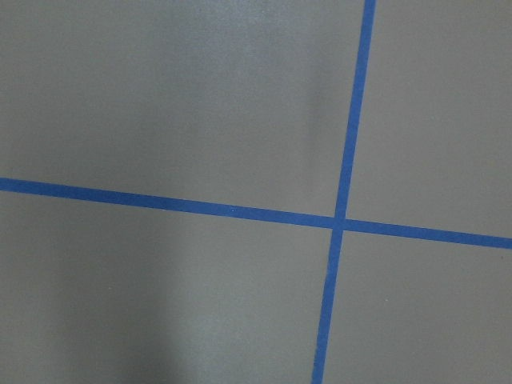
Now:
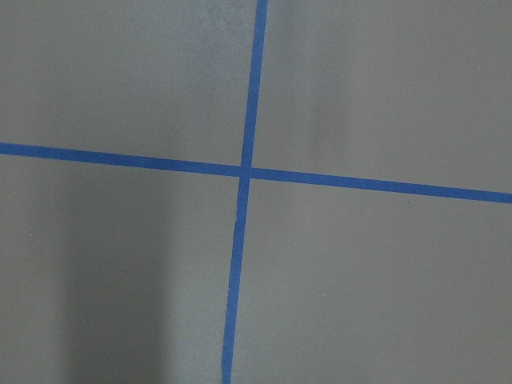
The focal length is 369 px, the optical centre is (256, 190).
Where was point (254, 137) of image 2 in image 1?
[348, 187]
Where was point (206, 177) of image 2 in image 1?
[298, 228]
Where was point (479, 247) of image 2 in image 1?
out of view
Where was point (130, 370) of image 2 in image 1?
out of view
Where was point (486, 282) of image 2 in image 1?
out of view
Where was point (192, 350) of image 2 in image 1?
out of view
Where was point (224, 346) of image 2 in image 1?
out of view
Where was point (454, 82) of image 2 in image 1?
out of view
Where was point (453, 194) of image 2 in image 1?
out of view
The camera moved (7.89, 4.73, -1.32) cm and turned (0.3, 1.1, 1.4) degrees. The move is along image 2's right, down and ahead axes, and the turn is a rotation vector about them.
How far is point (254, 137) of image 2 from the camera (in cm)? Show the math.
Same point in image 1: (348, 187)
Lens distortion: small
Without the rotation = (348, 187) rotated by (-0.3, -1.1, -1.4) degrees = (340, 187)
Shift in x = 340 - 254 = 86 px
Pixels from centre = 340 - 256 = 84 px
Depth = (focal length × move right - pixels from centre × move ahead) / shift = (369 × 7.89 - 84 × (-1.32)) / 86 = (2911.41 - (-110.88)) / 86 = 3022.29 / 86 = 35.1 cm
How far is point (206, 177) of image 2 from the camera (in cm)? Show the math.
Same point in image 1: (298, 228)
Lens distortion: small
Without the rotation = (298, 228) rotated by (-0.3, -1.1, -1.4) degrees = (292, 229)
Shift in x = 292 - 206 = 86 px
Pixels from centre = 292 - 256 = 36 px
Depth = (focal length × move right - pixels from centre × move ahead) / shift = (369 × 7.89 - 36 × (-1.32)) / 86 = (2911.41 - (-47.52)) / 86 = 2958.93 / 86 = 34.4 cm
